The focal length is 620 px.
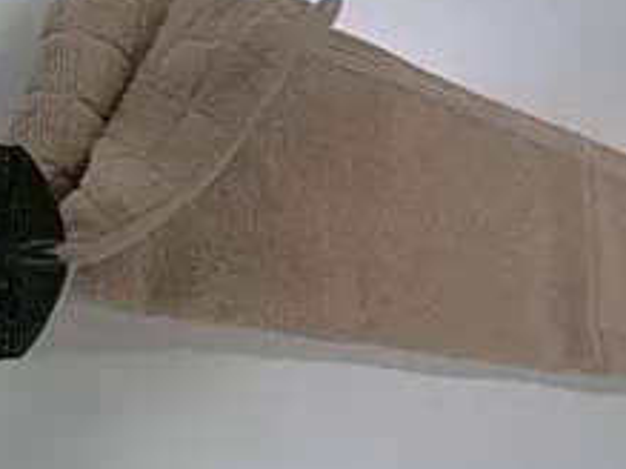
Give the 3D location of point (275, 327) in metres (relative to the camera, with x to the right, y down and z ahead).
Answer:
(-0.018, 0.045, 0.296)

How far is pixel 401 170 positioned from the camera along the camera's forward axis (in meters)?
0.345

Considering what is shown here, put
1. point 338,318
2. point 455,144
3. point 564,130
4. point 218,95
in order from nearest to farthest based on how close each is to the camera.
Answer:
point 218,95
point 338,318
point 455,144
point 564,130

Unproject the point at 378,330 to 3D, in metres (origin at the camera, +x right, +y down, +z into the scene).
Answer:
(0.034, 0.051, 0.329)

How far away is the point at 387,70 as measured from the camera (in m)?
0.346

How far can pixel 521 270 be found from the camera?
39.6 cm

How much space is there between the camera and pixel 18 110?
24.5 centimetres

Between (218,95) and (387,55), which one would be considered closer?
(218,95)

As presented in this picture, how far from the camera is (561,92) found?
0.472 m

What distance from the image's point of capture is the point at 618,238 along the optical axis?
0.462 meters

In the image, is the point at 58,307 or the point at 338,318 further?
the point at 338,318

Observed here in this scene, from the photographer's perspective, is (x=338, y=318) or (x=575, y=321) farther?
(x=575, y=321)

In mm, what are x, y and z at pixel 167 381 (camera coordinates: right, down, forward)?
(-65, 65, 269)

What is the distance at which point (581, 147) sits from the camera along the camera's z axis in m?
0.437

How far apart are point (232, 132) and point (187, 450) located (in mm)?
140

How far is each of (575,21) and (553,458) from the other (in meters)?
0.329

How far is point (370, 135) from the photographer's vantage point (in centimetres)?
33.5

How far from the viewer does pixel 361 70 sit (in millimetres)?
336

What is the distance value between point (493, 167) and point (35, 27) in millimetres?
265

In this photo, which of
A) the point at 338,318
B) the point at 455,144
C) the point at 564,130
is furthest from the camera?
the point at 564,130

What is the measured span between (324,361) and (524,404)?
0.507 ft

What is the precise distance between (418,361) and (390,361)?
21mm

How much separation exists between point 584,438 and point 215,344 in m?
0.278
